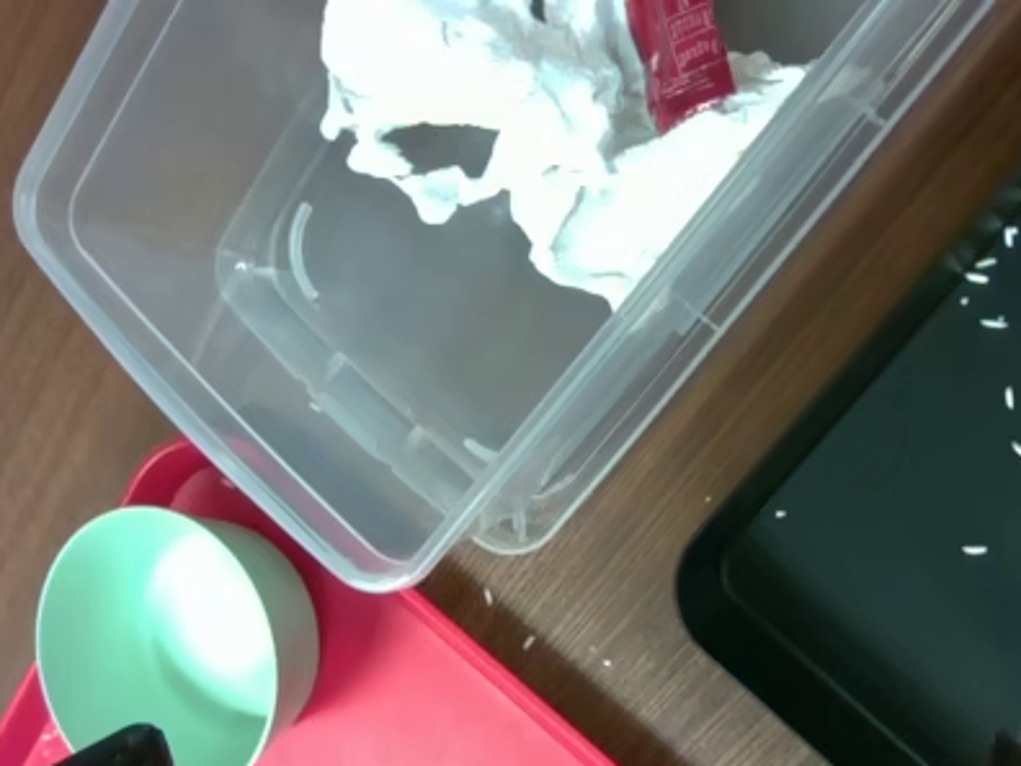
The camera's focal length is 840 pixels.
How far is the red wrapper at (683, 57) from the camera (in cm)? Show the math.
Real size ≈ 2.7 cm
Edges: (645, 67), (725, 47)
Size in pixels = √((725 − 645)² + (67 − 47)²) = 82 px
Depth = focal length × real size ÷ size in pixels = 840 × 2.7 ÷ 82 = 27.7 cm
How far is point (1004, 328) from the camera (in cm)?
26.5
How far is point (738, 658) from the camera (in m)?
0.285
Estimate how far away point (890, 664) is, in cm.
28.3
